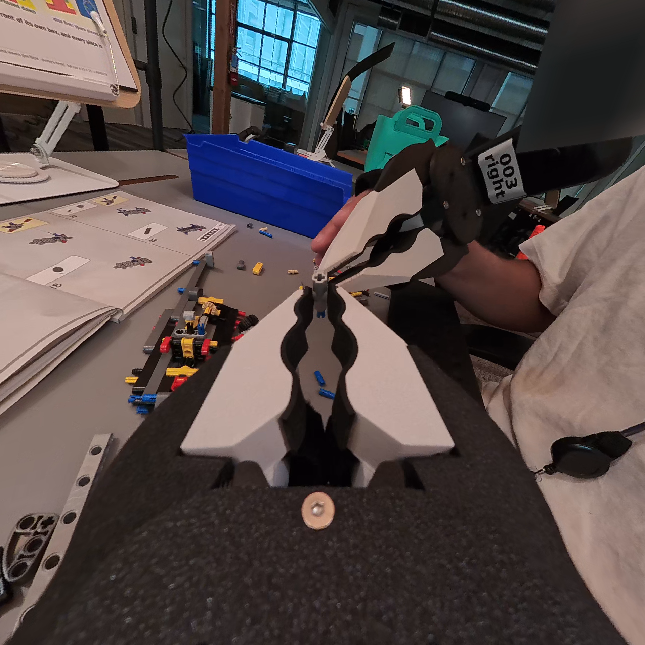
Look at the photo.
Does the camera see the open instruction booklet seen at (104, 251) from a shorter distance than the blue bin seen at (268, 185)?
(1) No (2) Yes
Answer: (2) Yes
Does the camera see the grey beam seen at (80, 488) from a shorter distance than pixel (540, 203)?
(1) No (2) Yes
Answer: (2) Yes
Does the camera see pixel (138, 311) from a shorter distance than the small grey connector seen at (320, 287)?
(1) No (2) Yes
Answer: (1) No
